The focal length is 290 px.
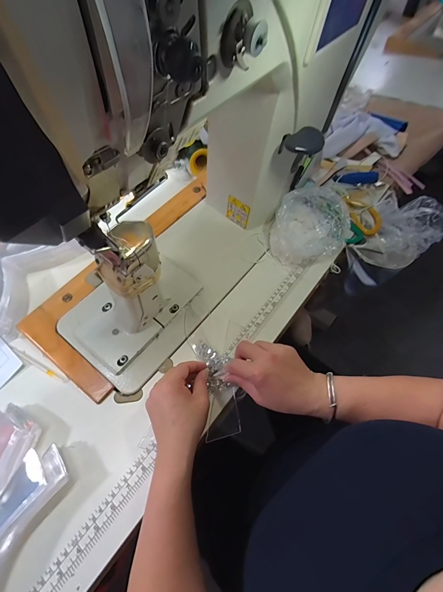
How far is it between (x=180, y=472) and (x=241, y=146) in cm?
45.7

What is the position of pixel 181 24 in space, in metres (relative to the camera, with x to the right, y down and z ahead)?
(-0.025, -0.169, 0.181)

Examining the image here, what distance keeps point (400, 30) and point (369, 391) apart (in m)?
1.49

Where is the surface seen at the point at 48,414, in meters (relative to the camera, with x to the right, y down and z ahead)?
(-0.246, 0.168, 0.411)

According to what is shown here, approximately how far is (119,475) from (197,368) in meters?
0.17

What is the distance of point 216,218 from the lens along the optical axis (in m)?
0.58

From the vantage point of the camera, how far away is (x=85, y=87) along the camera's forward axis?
0.17 m

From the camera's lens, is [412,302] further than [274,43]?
Yes

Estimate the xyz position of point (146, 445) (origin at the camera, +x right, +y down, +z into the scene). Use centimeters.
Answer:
(-10.0, 20.1, 38.9)

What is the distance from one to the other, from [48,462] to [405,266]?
0.69m

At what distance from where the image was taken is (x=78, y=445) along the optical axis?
39.2 centimetres

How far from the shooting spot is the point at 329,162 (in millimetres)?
696

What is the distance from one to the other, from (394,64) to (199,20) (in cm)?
157.0

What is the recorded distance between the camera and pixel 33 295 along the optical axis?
52.6 centimetres

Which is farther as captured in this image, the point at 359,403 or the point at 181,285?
the point at 181,285

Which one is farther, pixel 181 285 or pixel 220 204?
pixel 220 204

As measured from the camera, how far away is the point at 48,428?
1.316 ft

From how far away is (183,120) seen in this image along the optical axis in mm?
234

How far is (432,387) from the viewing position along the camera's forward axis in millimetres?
362

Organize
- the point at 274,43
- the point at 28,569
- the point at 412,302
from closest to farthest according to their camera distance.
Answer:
the point at 274,43 < the point at 28,569 < the point at 412,302

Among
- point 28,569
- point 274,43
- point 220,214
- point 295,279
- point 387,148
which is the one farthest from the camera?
point 387,148

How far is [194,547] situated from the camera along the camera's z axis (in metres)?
0.31

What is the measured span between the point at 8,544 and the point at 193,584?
0.708 feet
